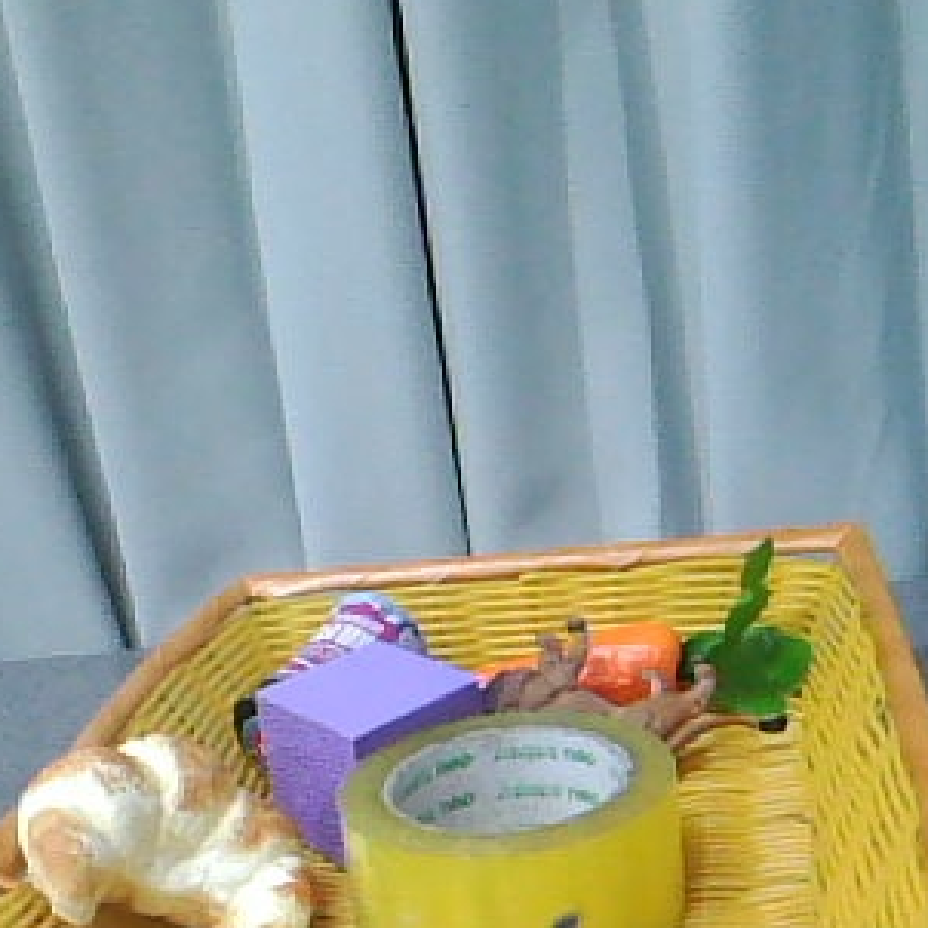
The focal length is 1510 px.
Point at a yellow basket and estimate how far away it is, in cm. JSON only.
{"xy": [889, 782], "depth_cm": 44.3}
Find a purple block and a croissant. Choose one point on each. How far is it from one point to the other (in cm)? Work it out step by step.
Purple block: at (361, 729), depth ≈ 51.8 cm
Croissant: at (167, 846), depth ≈ 48.7 cm
Difference across the image ≈ 6.9 cm
Depth difference = 51.8 - 48.7 = 3.1 cm
Distance = √(difference across the image² + depth difference²) = √(6.9² + 3.1²) = 7.6 cm
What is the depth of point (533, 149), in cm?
70.9
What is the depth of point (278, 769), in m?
0.561
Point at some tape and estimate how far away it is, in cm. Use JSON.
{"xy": [514, 846], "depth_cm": 44.6}
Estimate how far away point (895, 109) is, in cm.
70.4
